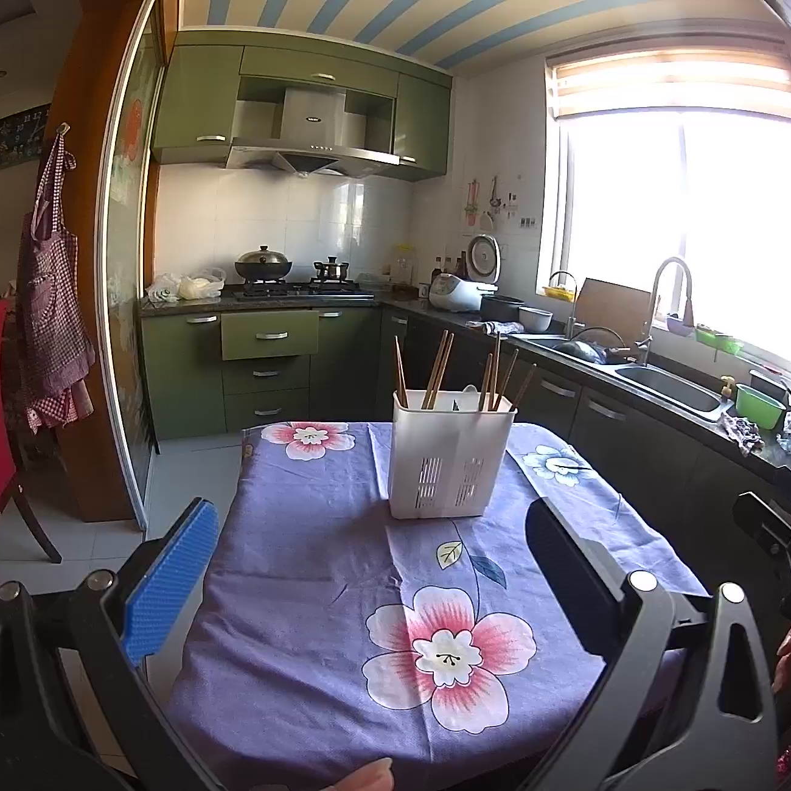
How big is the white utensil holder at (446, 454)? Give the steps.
True size ≈ 16.4 cm
Opposite edges: (449, 517), (455, 391)
Size in pixels = √((455 - 449)² + (517 - 391)²) = 126 px
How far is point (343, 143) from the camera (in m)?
2.06
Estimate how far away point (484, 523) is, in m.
0.46
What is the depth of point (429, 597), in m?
0.35
